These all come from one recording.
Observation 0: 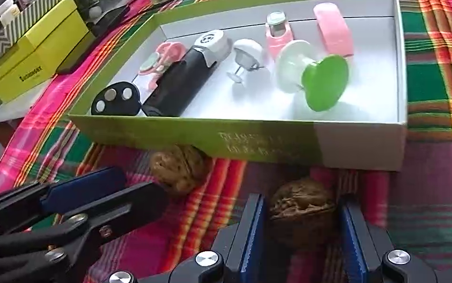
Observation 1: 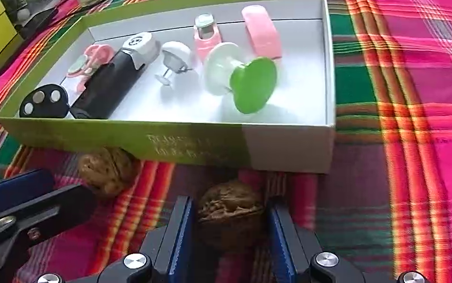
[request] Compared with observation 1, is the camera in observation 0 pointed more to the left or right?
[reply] left
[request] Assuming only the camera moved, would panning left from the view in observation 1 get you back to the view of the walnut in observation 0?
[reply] yes
